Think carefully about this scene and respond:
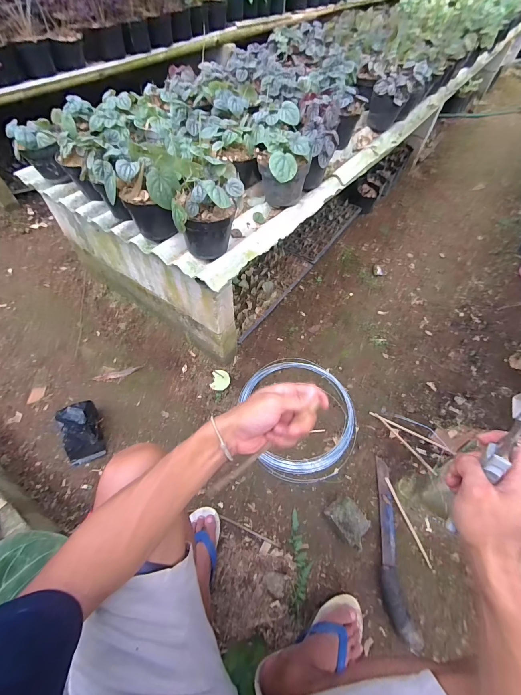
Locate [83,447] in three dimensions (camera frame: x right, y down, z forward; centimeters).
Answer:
(-49.6, 28.2, 80.4)

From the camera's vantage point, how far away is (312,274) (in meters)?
1.27

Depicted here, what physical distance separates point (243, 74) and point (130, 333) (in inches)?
38.95

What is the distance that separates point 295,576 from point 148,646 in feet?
1.36

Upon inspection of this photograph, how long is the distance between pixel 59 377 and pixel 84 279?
0.47 m

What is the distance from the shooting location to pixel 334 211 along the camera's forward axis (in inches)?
58.14

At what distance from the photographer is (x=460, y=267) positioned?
1343 mm

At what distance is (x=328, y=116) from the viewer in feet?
2.66

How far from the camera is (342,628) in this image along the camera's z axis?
0.61 m

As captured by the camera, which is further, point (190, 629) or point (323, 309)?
point (323, 309)

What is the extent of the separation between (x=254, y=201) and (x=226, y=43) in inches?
82.42

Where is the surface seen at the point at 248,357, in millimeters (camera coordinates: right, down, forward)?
(-44, 37, 1029)

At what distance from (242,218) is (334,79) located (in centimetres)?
67.8

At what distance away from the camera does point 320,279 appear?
125.6 centimetres

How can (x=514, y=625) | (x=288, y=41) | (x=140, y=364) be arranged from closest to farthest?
(x=514, y=625) → (x=140, y=364) → (x=288, y=41)

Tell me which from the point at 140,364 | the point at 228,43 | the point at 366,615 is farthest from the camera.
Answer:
the point at 228,43

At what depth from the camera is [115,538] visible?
311 millimetres

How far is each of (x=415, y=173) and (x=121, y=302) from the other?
1.93 m

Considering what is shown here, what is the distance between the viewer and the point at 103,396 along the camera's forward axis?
3.048 ft

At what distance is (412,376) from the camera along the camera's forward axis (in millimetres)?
1004

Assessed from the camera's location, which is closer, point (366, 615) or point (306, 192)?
point (366, 615)

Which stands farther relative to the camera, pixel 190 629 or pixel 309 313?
pixel 309 313

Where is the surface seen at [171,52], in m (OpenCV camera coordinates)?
(-0.550, -1.818, 1.767)
